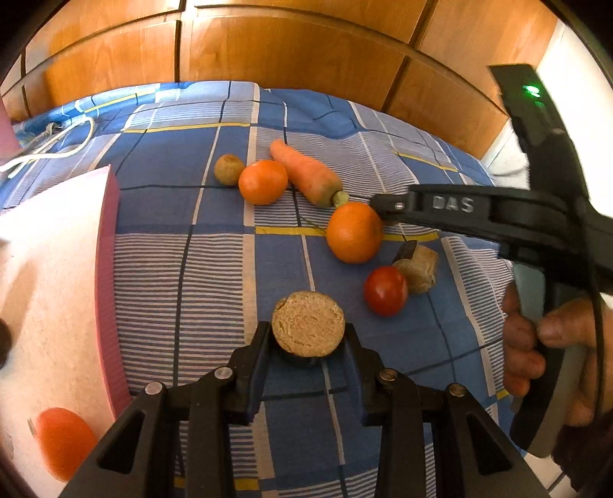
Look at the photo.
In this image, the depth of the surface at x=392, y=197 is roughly 14 cm.
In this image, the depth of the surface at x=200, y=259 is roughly 14 cm.
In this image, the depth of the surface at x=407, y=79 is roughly 31 cm.
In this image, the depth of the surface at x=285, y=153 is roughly 19 cm.
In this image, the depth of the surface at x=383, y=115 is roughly 33 cm.
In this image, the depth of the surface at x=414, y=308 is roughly 15 cm.
